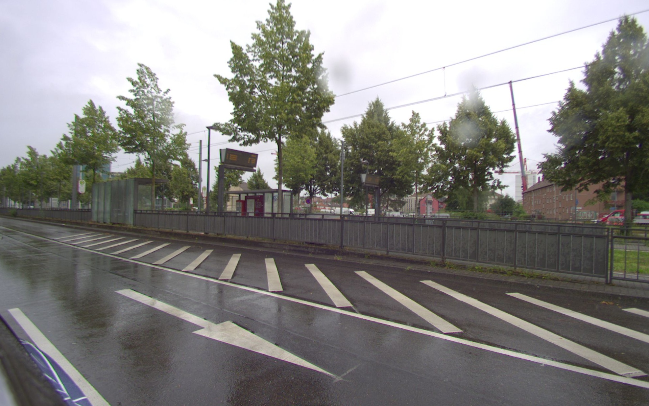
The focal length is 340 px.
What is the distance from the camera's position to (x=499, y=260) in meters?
6.84

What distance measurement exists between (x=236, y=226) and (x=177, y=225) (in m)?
4.52

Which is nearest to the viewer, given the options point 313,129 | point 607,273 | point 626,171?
point 607,273

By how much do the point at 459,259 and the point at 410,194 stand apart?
1085 inches

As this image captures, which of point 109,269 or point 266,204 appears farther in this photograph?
point 266,204

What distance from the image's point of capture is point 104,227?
21151mm

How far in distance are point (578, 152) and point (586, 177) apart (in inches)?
167

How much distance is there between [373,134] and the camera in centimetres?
3350

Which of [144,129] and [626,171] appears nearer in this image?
[144,129]

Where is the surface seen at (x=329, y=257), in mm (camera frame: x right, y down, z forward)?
(279, 1465, 9144)

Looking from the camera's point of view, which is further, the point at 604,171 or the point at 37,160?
the point at 37,160

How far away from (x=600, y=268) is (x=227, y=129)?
11230 mm

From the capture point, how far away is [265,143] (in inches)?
503

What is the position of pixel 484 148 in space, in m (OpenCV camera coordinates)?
(13.60, -4.32, 27.83)

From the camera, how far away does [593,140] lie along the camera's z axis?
23.4 metres

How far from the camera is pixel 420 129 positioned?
68.6 ft

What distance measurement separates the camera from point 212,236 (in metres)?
13.6

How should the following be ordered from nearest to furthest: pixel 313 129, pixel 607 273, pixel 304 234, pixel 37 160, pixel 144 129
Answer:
pixel 607 273
pixel 304 234
pixel 313 129
pixel 144 129
pixel 37 160

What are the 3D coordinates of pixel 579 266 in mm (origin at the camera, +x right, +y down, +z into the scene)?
(4655, 1121, 6027)

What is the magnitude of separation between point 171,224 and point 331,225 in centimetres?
958

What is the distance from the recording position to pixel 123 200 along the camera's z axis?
65.8ft

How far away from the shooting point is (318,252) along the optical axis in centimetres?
971

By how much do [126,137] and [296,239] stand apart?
12066mm
